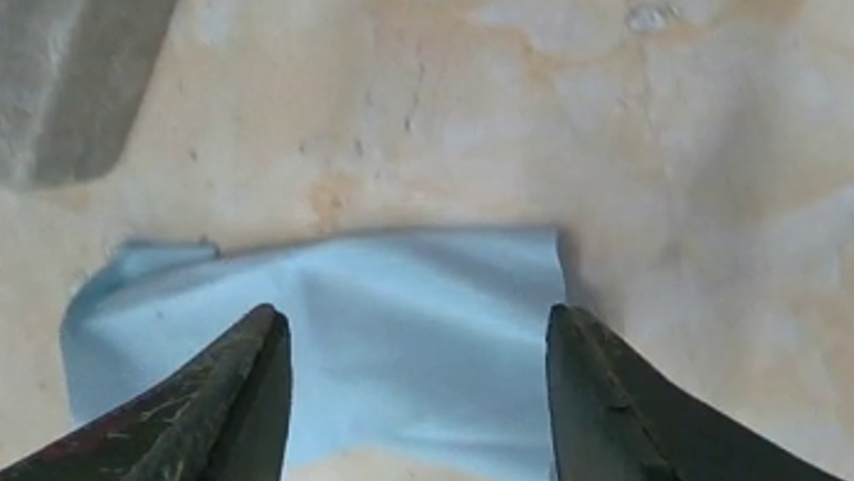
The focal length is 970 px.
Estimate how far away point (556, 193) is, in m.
0.213
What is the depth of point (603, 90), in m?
0.207
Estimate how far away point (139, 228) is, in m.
0.259
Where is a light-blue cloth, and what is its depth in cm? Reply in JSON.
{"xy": [415, 321], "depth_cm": 22.4}
